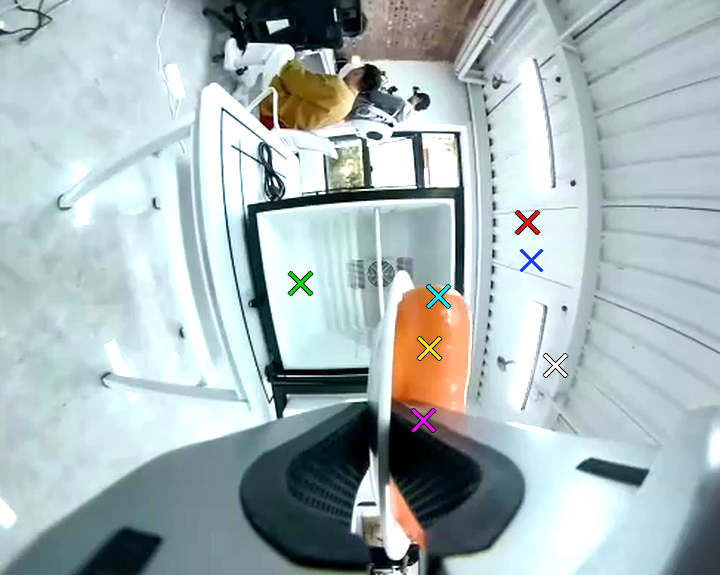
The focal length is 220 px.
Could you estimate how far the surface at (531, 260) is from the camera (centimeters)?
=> 218.6 cm
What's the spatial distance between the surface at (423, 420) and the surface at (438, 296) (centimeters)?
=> 5.9 cm
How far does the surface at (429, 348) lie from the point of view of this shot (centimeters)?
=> 10.3 cm
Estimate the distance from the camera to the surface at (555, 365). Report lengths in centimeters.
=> 175.1 cm
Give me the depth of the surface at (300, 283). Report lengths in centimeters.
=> 66.8 cm
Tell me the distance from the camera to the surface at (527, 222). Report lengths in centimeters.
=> 218.4 cm
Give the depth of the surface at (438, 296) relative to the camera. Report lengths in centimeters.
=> 10.8 cm
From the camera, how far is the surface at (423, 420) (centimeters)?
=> 7.9 cm
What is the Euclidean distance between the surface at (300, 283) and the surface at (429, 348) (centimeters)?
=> 60.6 cm
